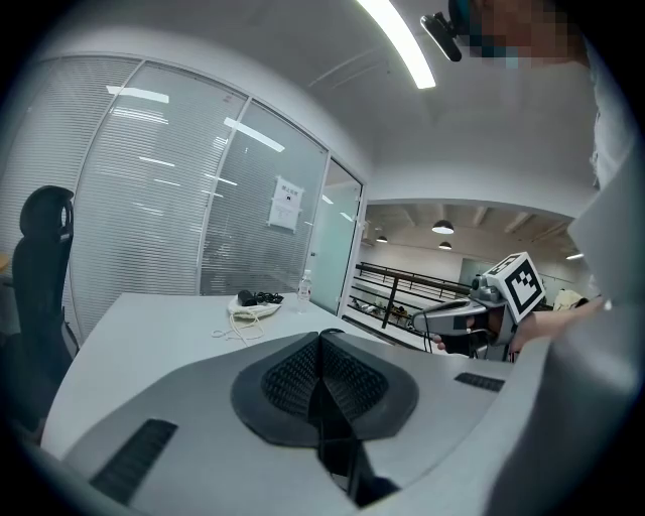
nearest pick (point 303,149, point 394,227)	Point 303,149.
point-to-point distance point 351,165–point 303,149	0.89 m.
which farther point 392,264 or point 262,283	Point 392,264.
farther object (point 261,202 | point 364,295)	Point 364,295.
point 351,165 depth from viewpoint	2.03 m.
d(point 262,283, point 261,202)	0.77 m.
